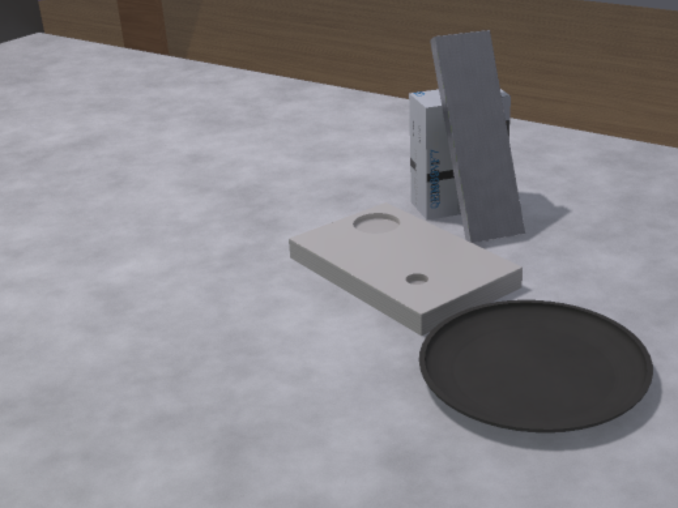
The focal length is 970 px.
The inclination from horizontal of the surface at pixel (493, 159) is 61 degrees.
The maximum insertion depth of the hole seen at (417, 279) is 0.7 cm.
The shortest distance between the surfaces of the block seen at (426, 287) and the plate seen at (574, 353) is 1.1 cm.
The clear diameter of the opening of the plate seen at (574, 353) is 17.5 cm.
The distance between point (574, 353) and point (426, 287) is 14.6 cm.
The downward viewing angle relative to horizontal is 27 degrees.
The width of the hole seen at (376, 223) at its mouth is 4.8 cm.
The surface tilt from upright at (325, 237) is 90 degrees.
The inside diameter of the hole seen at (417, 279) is 2.1 cm.
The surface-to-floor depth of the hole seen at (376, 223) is 0.7 cm.
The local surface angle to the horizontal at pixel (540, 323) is 14 degrees.
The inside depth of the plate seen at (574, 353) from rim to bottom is 1.2 cm.
